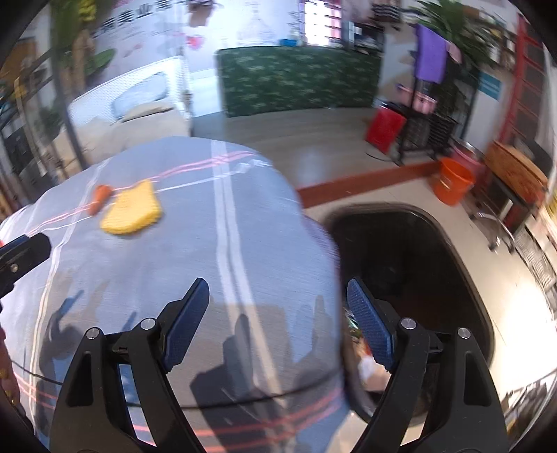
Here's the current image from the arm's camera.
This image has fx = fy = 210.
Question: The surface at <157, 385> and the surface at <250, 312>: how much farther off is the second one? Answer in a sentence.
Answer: Depth-wise, the surface at <250, 312> exceeds the surface at <157, 385> by 0.114 metres.

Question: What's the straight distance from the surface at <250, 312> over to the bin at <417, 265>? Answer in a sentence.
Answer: A straight line from the surface at <250, 312> to the bin at <417, 265> would be 0.310 metres long.

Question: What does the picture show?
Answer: A gripper's dark fingers are over a table with a striped grey-blue cover, next to a large black bin on the floor of a cluttered room.

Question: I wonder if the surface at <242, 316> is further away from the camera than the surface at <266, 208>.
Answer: no

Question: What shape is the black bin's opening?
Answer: A rounded oval

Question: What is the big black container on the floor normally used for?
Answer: It is normally used for holding things such as rubbish or laundry.

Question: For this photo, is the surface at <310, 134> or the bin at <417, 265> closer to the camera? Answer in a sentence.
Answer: Measured from the camera, the closer of the surface at <310, 134> and the bin at <417, 265> is the bin at <417, 265>.

